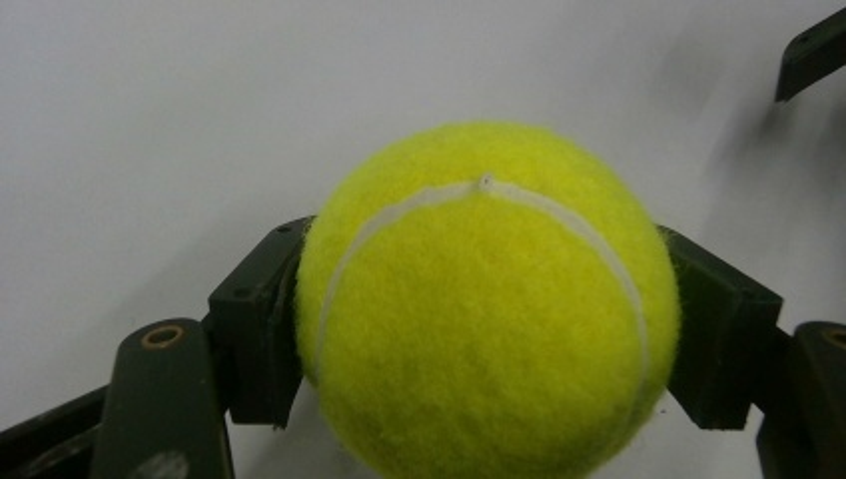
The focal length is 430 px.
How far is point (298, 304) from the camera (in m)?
0.075
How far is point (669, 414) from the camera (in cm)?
13.7
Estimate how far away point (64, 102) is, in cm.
14.2
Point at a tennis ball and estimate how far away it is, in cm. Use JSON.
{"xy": [489, 300], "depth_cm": 6.0}
